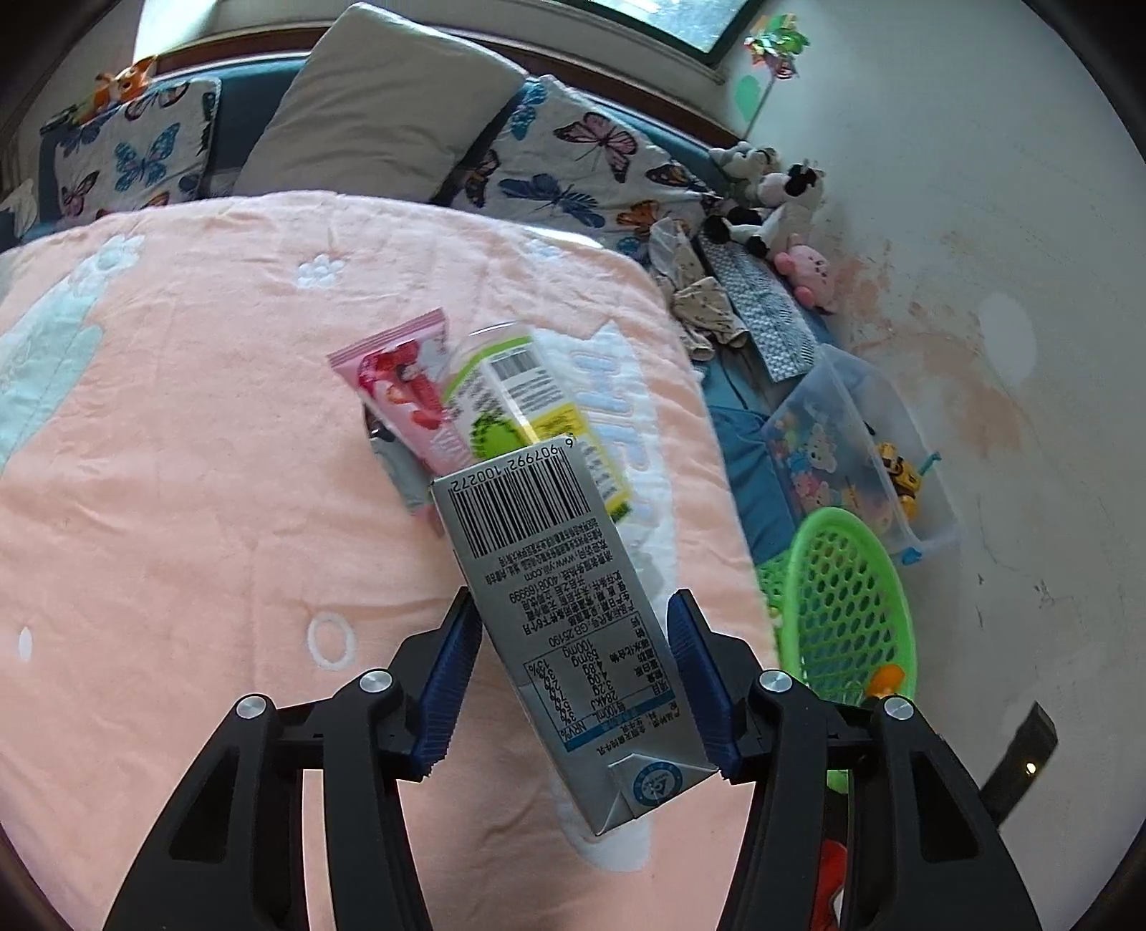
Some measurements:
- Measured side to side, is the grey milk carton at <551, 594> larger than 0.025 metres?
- Yep.
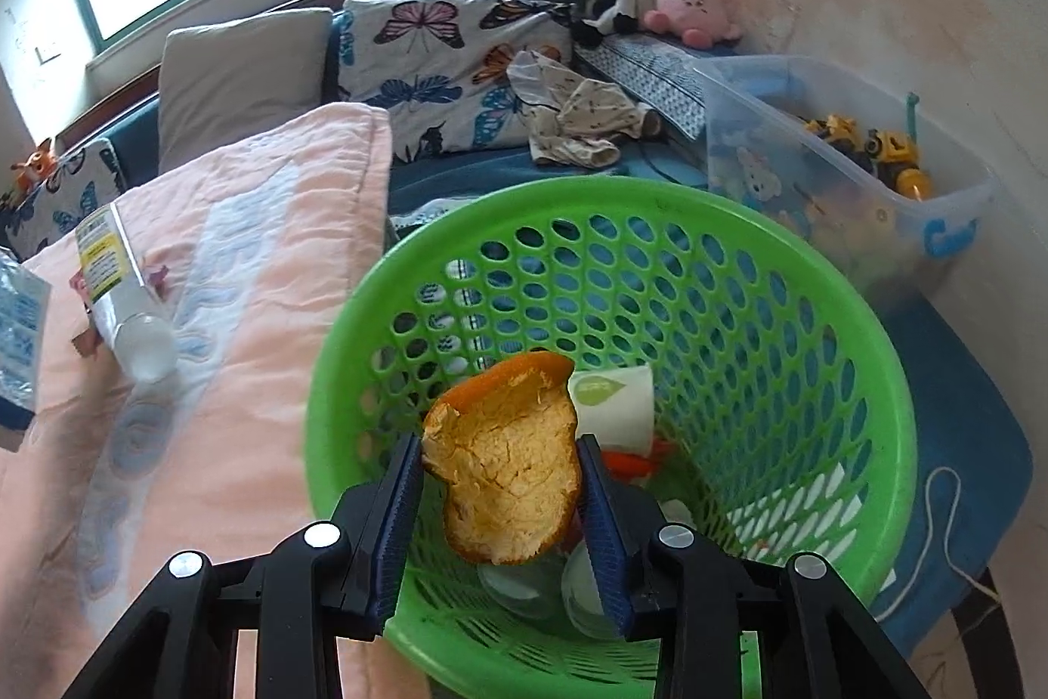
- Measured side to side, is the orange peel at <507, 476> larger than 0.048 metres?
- Nope.
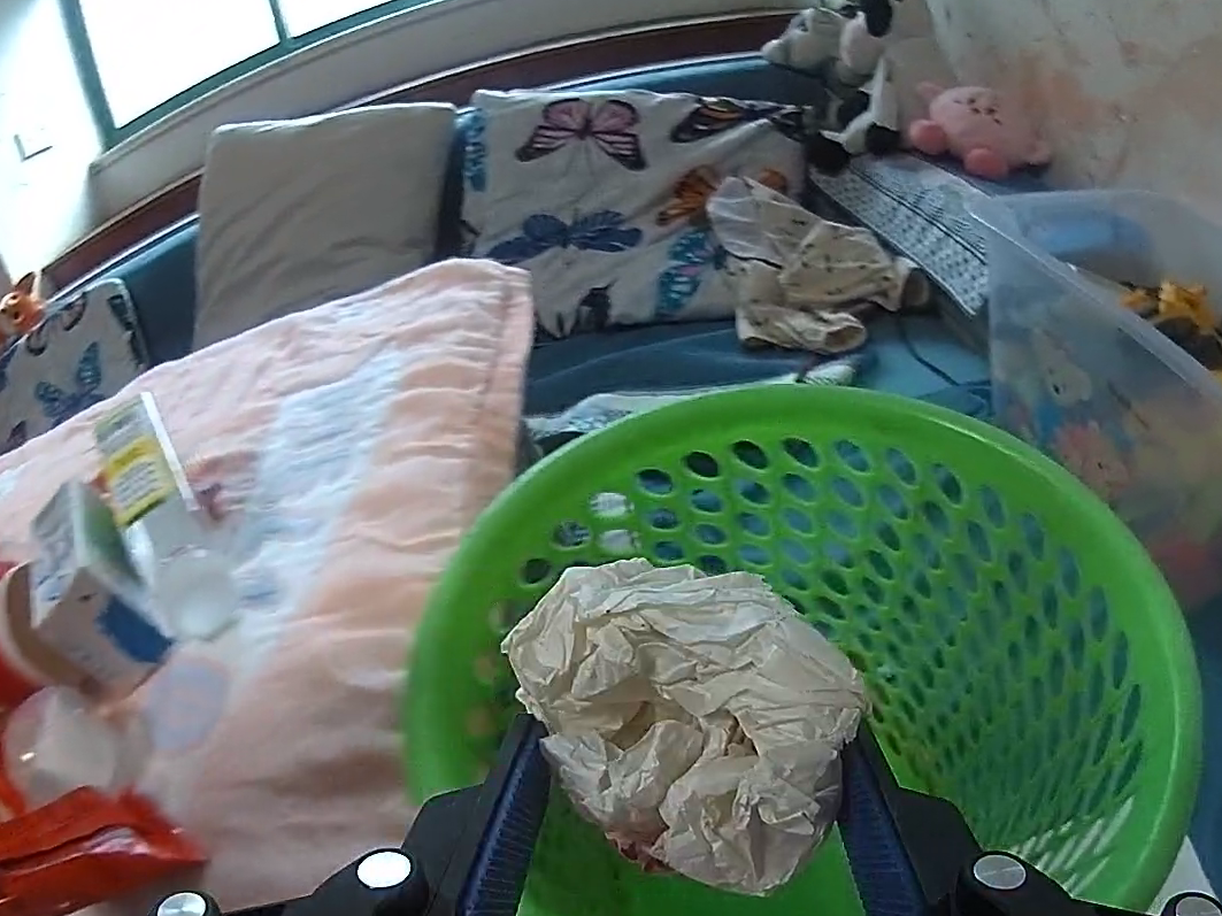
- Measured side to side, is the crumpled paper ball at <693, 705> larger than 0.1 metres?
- Nope.
